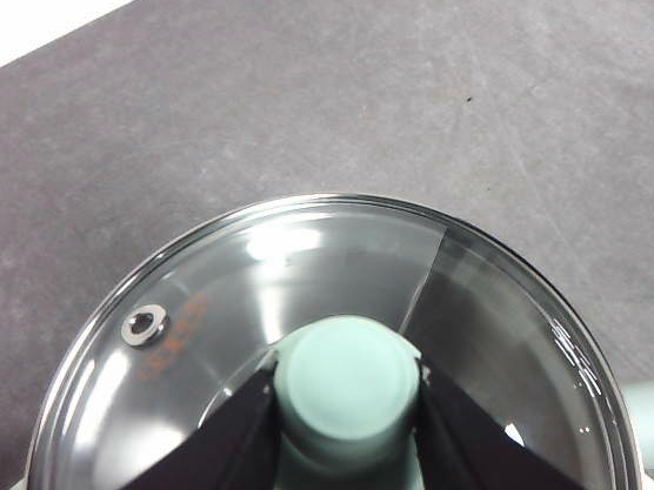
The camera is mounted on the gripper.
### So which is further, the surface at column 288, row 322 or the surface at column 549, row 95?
The surface at column 549, row 95.

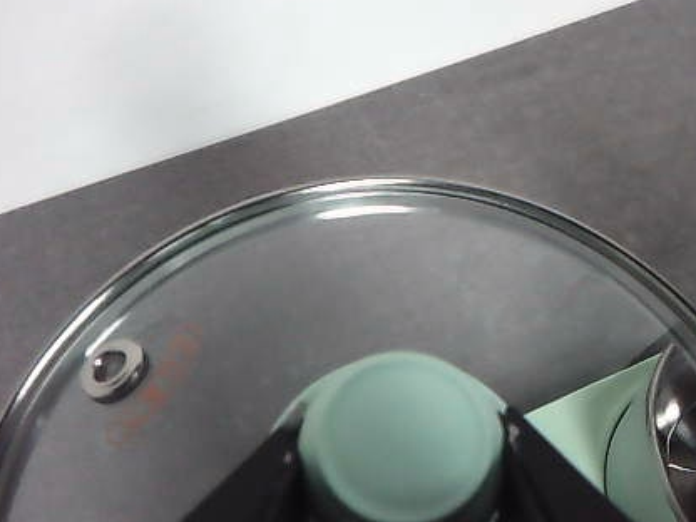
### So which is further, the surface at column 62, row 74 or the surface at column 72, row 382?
The surface at column 62, row 74.

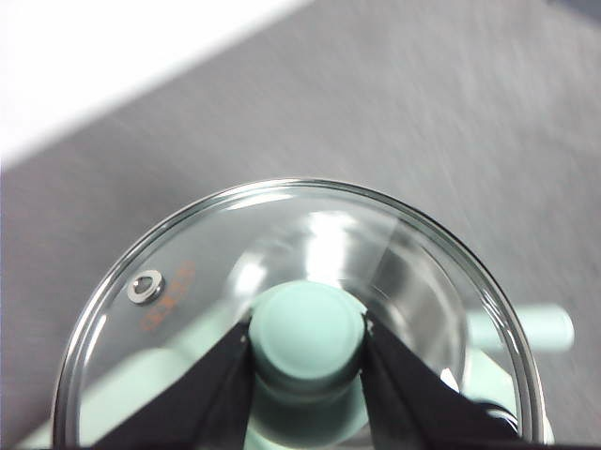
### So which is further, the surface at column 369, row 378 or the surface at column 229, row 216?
The surface at column 229, row 216.

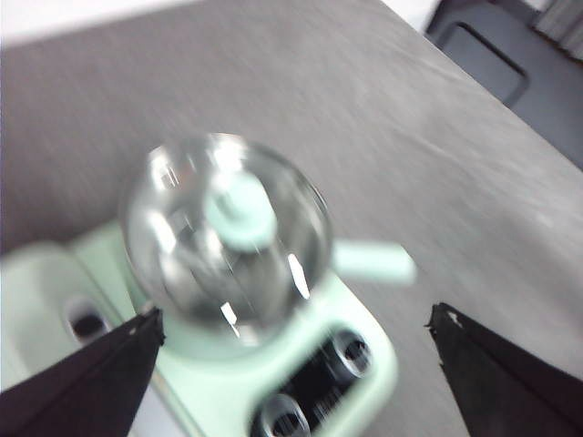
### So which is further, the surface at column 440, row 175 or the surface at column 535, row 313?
The surface at column 440, row 175.

